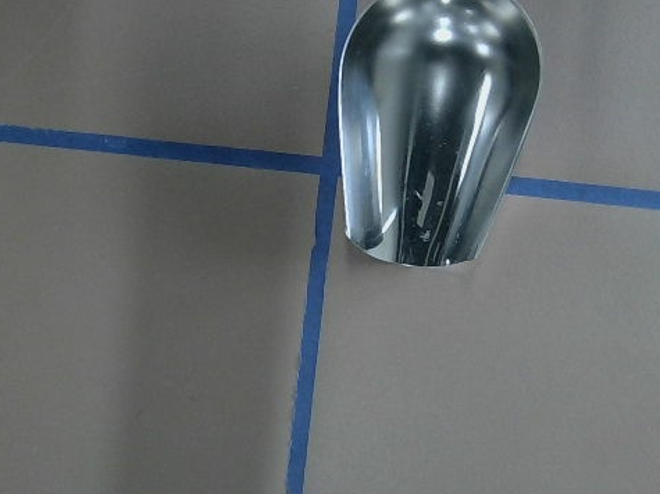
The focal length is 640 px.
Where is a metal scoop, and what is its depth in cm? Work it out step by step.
Pixel: (441, 126)
Endpoints: (339, 78), (539, 78)
Span in the image = 539 - 339 = 200 px
True span ≈ 9.6 cm
Depth = focal length · true span / span in the image = 640 · 9.6 / 200 = 30.7 cm
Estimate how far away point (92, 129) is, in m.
0.362
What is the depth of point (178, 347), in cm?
36.3
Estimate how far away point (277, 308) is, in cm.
35.9
